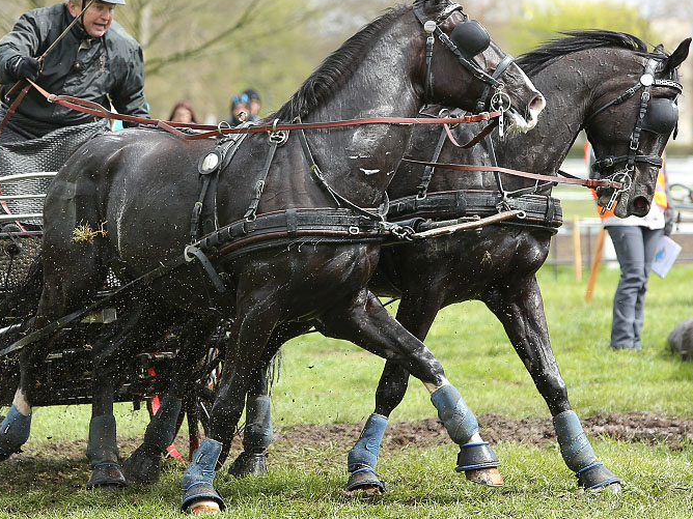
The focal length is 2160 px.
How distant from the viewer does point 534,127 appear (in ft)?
34.1

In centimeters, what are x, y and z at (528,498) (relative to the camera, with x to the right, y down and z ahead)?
(82, 108, 975)

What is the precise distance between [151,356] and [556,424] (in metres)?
2.42

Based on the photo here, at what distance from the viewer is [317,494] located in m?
10.3

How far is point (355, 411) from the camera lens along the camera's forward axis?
1493 cm

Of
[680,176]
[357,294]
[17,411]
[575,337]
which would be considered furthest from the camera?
[680,176]

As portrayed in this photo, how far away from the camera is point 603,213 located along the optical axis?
11557 millimetres

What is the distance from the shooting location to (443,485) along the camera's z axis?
10392 mm

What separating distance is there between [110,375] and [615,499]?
10.3 ft

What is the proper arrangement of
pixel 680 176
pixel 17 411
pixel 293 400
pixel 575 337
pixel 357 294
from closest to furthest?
pixel 357 294 → pixel 17 411 → pixel 293 400 → pixel 575 337 → pixel 680 176

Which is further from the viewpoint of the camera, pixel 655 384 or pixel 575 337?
pixel 575 337

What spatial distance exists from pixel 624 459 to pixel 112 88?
3.56 m

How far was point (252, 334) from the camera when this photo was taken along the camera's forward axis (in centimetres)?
923

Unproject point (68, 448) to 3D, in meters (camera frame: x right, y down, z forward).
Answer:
(-1.74, 1.18, 13.53)

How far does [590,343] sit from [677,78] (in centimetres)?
914

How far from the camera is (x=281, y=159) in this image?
925 centimetres

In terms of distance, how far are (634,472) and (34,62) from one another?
3.69 metres

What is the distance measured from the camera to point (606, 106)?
1056cm

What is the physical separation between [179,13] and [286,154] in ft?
82.2

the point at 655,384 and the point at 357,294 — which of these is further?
the point at 655,384

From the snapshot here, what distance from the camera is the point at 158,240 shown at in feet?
32.5

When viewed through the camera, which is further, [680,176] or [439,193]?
[680,176]

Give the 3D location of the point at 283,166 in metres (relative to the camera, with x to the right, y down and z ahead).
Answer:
(-0.27, -0.40, 9.22)
